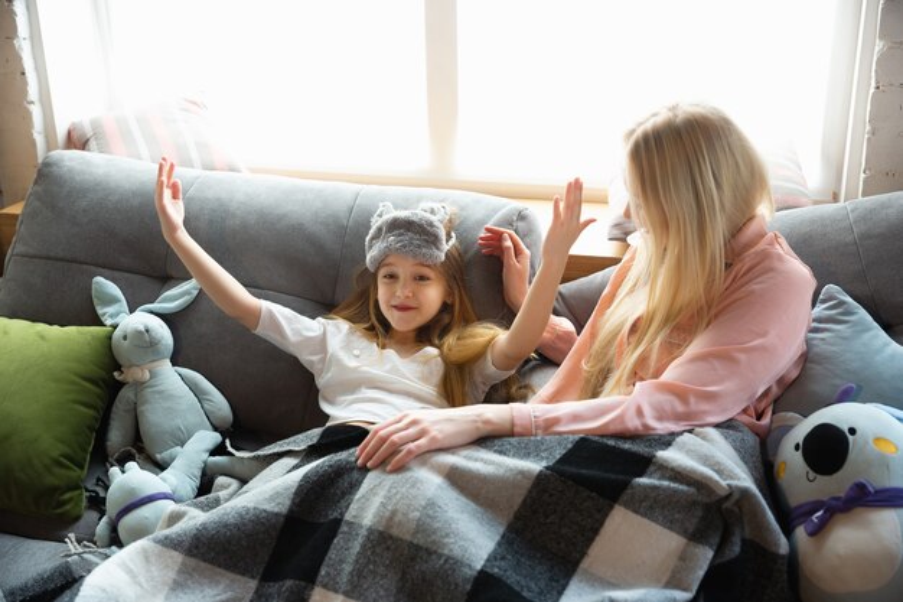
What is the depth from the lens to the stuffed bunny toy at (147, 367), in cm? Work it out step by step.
Edge pixels: (94, 277), (228, 430)
True size parallel to the image plane ≈ 42.1 cm
Size in pixels = √((228 - 94)² + (430 - 277)²) = 203 px
Focal length ≈ 990 px
Depth = focal length · true size / size in pixels = 990 · 42.1 / 203 = 205.3 cm
